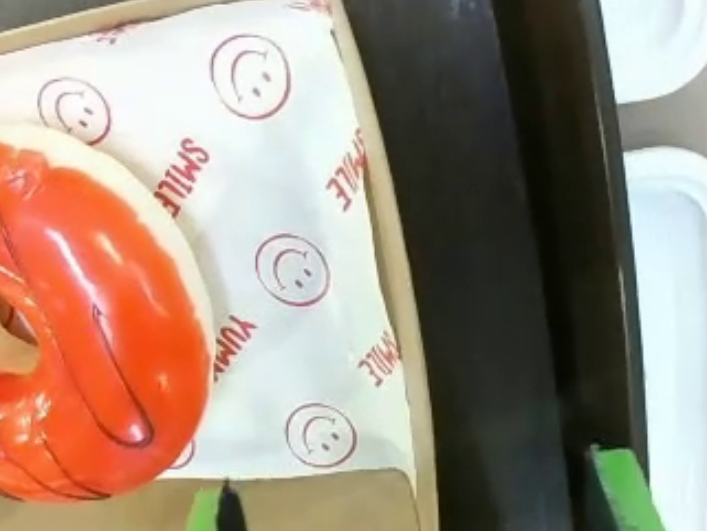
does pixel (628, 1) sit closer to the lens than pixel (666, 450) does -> Yep
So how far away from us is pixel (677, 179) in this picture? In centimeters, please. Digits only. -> 38.8
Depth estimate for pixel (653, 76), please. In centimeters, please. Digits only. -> 37.1
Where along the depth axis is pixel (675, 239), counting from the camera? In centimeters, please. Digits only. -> 40.3
